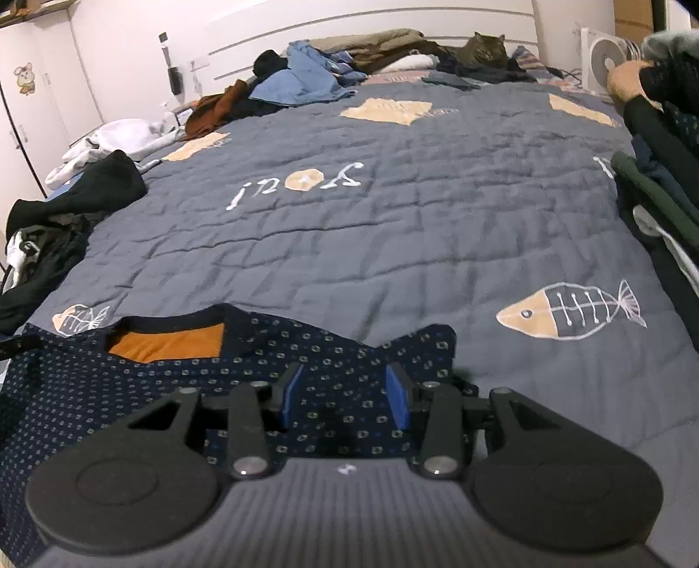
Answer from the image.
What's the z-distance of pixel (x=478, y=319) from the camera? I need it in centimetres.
23.3 centimetres
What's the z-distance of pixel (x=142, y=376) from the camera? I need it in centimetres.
23.8 centimetres
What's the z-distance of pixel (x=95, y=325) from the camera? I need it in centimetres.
31.4 centimetres
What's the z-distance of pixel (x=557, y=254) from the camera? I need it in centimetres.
25.8 centimetres
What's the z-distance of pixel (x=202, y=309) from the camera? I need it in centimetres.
29.7 centimetres
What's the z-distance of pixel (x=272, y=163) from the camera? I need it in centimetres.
53.1 centimetres
